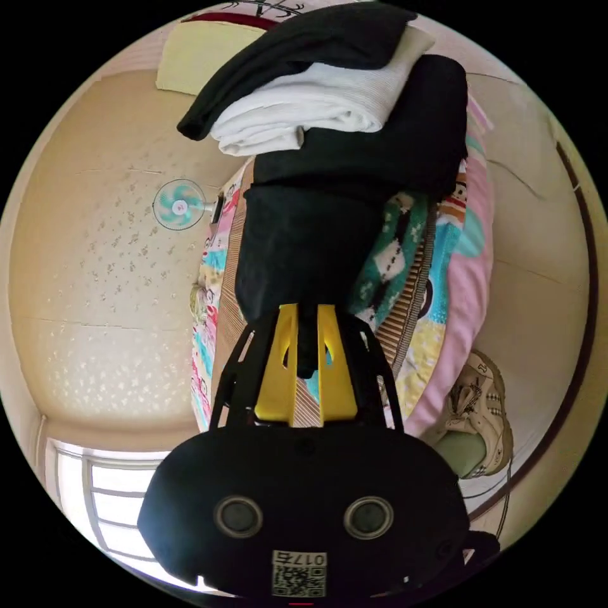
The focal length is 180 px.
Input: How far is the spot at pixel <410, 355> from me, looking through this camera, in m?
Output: About 0.3 m.
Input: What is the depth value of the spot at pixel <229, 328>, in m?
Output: About 0.9 m.
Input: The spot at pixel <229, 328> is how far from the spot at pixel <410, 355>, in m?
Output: About 0.9 m.
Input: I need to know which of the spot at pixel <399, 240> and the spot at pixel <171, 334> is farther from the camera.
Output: The spot at pixel <171, 334>.
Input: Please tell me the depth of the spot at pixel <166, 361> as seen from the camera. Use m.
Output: About 1.9 m.
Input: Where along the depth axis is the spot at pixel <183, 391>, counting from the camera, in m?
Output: About 2.1 m.
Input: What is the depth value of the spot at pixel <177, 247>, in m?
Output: About 1.6 m.
